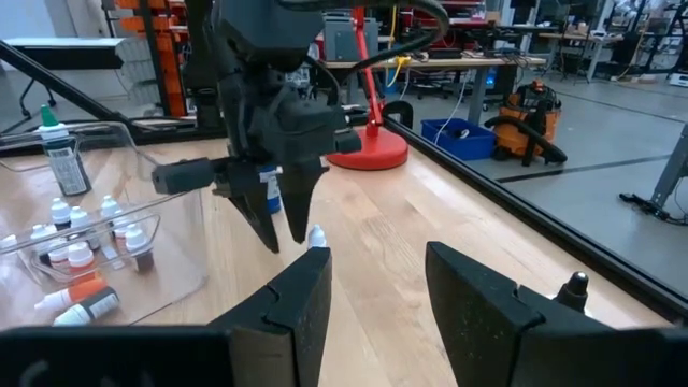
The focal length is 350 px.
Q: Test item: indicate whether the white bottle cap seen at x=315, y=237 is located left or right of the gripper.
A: Left
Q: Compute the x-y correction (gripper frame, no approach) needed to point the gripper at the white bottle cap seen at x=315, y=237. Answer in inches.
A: Left by 1.7 in / down by 4.4 in
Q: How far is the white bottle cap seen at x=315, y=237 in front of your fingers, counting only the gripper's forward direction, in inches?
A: 8.8 in
